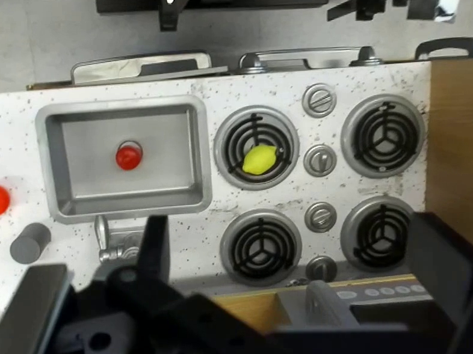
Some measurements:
The real width of the sink basin at (83, 129) is roughly 251 mm.
The sink basin at (83, 129) is at a depth of 719 mm.
